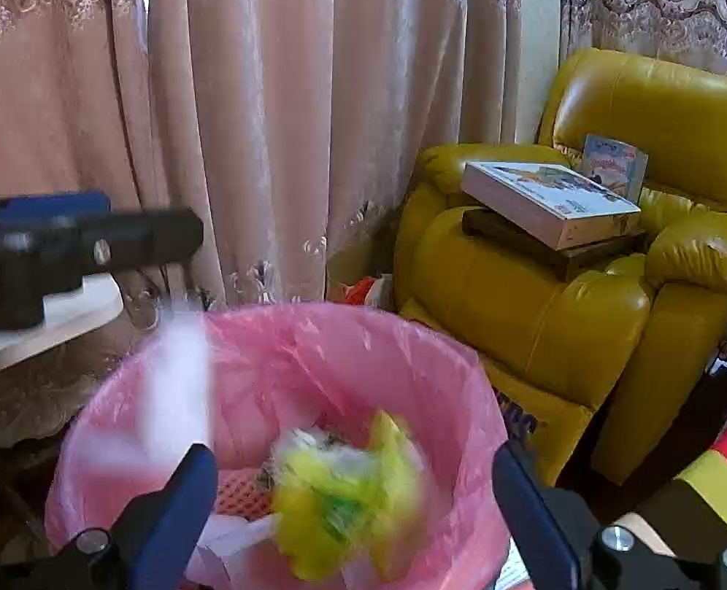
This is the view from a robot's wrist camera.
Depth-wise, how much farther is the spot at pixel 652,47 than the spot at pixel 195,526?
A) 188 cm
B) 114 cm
B
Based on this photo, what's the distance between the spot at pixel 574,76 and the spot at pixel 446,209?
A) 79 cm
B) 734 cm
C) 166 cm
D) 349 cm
A
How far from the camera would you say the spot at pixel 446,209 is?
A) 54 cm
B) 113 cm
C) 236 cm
B
